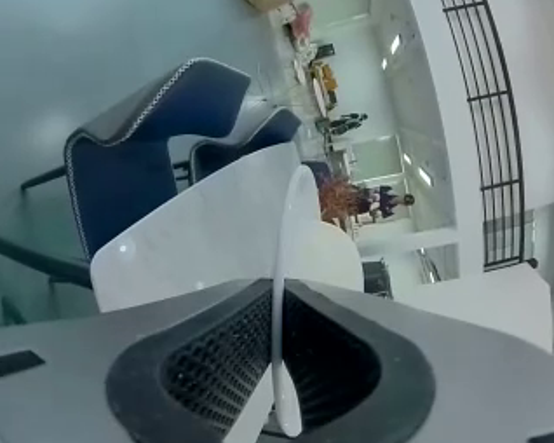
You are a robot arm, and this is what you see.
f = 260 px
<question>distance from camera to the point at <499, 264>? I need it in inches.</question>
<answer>Its depth is about 166.2 inches.</answer>
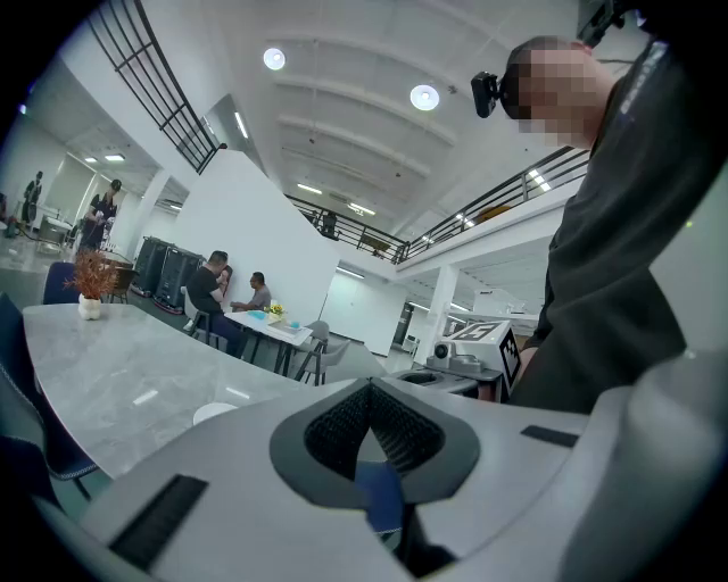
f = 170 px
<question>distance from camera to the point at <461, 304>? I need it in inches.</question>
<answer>Its depth is about 184.4 inches.</answer>
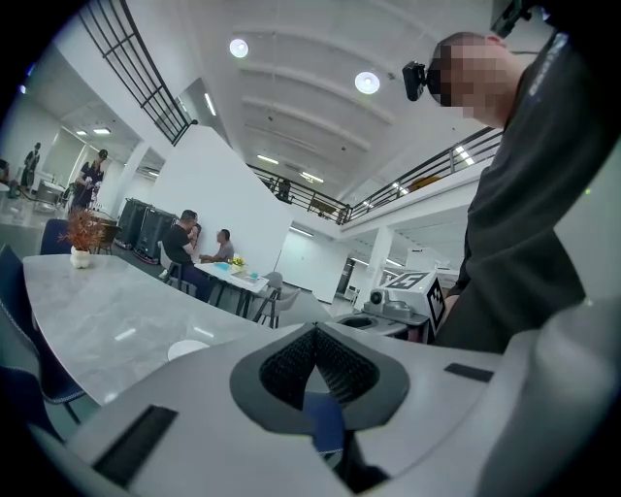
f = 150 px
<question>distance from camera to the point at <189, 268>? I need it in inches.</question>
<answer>Its depth is about 55.7 inches.</answer>
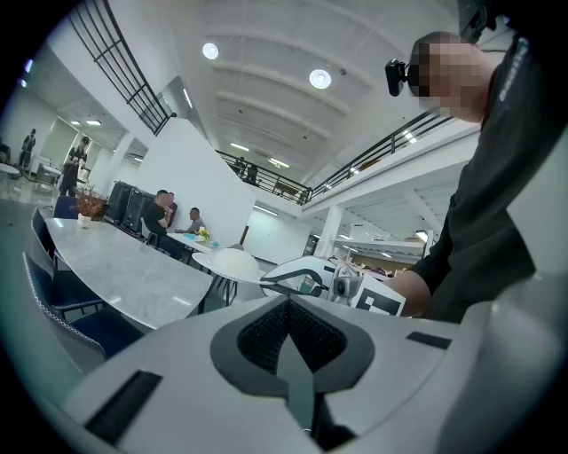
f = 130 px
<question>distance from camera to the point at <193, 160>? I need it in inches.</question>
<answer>Its depth is about 122.7 inches.</answer>
